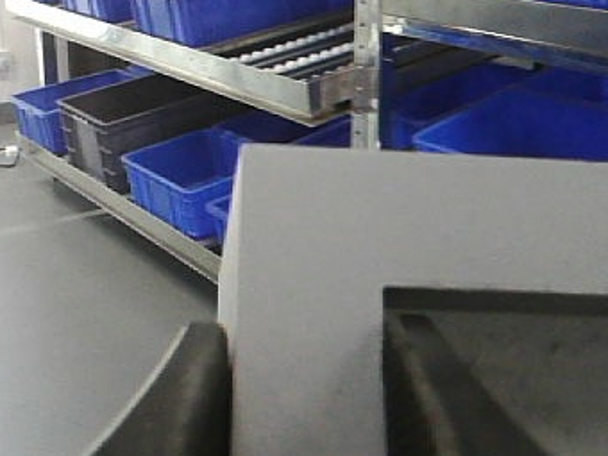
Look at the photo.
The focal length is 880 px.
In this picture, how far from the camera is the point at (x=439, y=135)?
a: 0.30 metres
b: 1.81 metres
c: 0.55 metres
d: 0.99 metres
b: 1.81 metres
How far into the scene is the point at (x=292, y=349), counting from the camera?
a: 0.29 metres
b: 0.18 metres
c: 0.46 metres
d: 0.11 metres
d: 0.11 metres
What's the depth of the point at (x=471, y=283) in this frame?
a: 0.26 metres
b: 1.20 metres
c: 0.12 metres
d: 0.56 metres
c: 0.12 metres
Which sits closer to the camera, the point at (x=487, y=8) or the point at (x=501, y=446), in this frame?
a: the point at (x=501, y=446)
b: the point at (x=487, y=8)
a: the point at (x=501, y=446)
